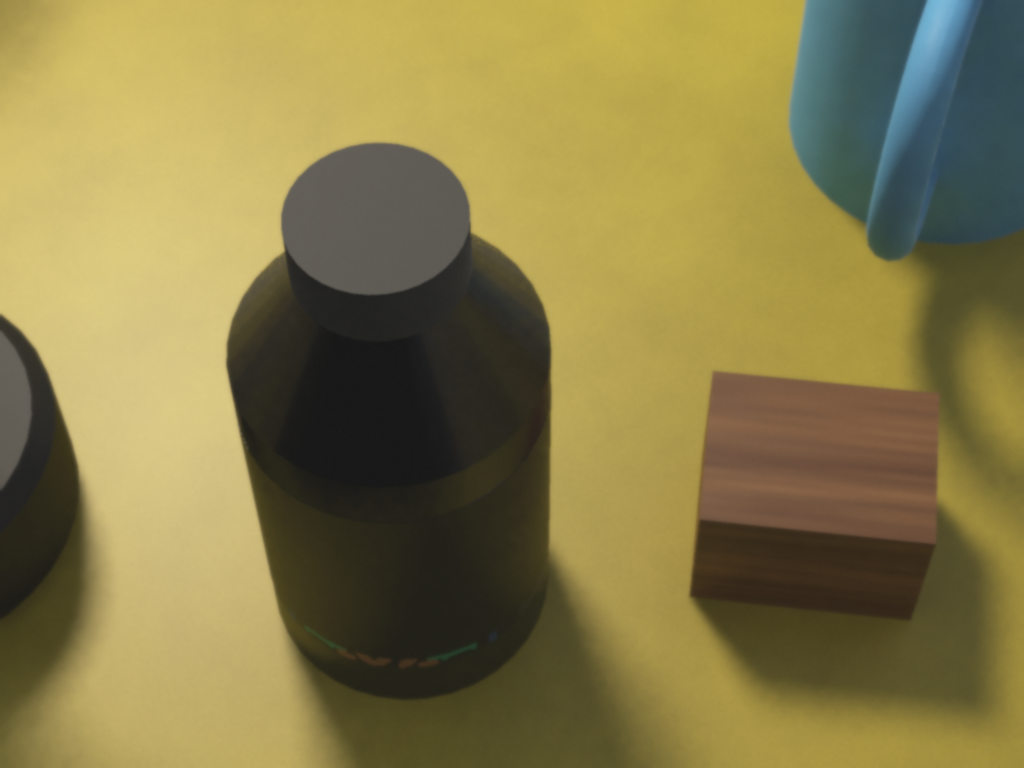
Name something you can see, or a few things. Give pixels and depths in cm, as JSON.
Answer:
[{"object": "bottle", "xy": [396, 427], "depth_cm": 35.6}, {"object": "mug", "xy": [860, 104], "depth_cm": 46.6}]

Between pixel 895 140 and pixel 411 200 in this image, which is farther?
pixel 895 140

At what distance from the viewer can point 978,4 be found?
419 millimetres

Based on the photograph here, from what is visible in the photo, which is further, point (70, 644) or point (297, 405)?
point (70, 644)

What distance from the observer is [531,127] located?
1.672 ft

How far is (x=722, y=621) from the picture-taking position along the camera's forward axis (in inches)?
17.35

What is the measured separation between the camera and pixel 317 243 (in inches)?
13.46

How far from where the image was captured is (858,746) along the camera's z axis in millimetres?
426

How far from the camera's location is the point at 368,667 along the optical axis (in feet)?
1.38

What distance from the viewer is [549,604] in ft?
1.45

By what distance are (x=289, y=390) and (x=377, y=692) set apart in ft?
0.31

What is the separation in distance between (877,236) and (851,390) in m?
0.03

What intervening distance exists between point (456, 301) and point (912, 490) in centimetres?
11.5

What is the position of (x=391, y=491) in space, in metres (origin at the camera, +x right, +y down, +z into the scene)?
(-0.020, 0.018, 0.362)

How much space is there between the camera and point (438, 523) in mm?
374

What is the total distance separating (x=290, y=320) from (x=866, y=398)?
0.426 feet

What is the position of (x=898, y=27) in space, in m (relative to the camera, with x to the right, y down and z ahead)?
(0.078, -0.072, 0.440)

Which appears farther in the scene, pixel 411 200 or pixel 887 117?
pixel 887 117
